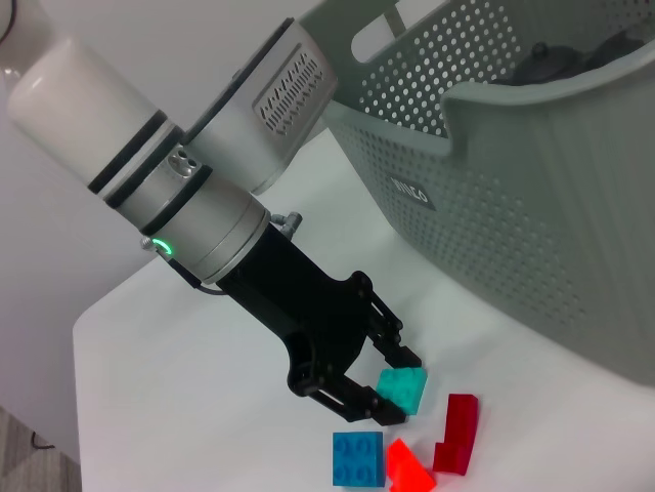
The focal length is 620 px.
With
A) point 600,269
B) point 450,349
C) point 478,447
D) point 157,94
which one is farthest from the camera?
point 157,94

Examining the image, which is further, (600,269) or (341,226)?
(341,226)

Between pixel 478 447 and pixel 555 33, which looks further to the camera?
pixel 555 33

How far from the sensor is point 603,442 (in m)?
0.317

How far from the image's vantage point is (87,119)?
0.928ft

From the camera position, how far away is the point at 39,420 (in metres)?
0.903

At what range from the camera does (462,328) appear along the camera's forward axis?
0.428 m

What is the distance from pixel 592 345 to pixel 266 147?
0.647ft

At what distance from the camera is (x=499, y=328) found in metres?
0.410

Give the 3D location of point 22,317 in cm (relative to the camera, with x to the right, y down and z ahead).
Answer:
(-41.1, 8.9, 82.8)

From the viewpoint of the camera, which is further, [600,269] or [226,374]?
[226,374]

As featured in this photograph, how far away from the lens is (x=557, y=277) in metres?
0.300

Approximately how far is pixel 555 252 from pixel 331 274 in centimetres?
29.9

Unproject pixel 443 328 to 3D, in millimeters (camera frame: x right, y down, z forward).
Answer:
(78, 55, 437)

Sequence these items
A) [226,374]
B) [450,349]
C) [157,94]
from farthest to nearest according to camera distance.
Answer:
1. [157,94]
2. [226,374]
3. [450,349]

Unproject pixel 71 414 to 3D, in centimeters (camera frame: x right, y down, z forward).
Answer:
(-38.2, 24.0, 91.3)

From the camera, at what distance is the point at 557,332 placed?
13.83 inches

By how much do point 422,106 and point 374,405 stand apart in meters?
0.306

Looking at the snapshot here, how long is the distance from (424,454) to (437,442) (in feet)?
0.035

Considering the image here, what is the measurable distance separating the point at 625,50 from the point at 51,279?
70.9 centimetres

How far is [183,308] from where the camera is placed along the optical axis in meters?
0.672

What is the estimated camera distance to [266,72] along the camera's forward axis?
310 millimetres

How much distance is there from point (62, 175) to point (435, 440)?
590 millimetres
